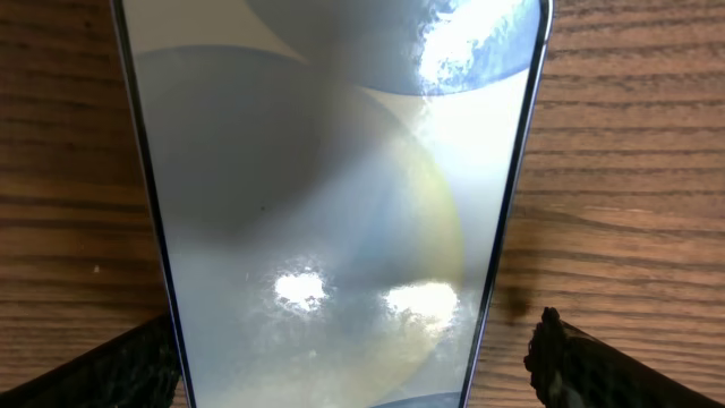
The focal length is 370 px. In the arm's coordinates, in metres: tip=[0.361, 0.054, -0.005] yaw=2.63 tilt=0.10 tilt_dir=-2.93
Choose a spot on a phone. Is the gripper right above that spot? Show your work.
Phone: at (333, 111)
Spot straight below the gripper: (359, 335)
Gap right in the image ~ -0.005 m
Gap up in the image ~ 0.057 m
Image right, in the arm's axes = (cos(yaw), sin(yaw)) = (cos(2.63), sin(2.63)) = (-0.872, 0.490)
Image up, in the arm's axes = (-sin(yaw), cos(yaw)) = (-0.490, -0.872)
Move = gap right * image right + gap up * image up = -0.005 * (-0.872, 0.490) + 0.057 * (-0.490, -0.872) = (-0.024, -0.052) m
Goal = tip + move = (0.361, 0.054) + (-0.024, -0.052) = (0.337, 0.002) m
Distance to move = sqrt((-0.024)**2 + (-0.052)**2) = 0.057 m
Lined up (within 0.02 m)? 0.057 >= 0.02, so no
